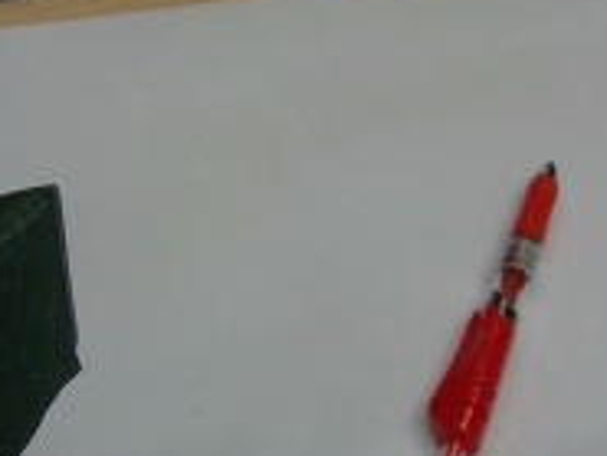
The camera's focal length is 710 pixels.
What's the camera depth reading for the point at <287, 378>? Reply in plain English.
Around 8.3in.
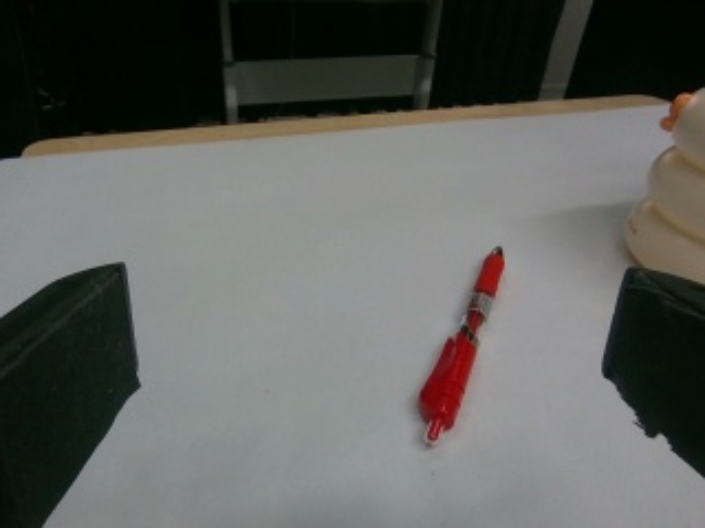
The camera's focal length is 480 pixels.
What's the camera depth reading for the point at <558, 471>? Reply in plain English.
Around 7.1in.
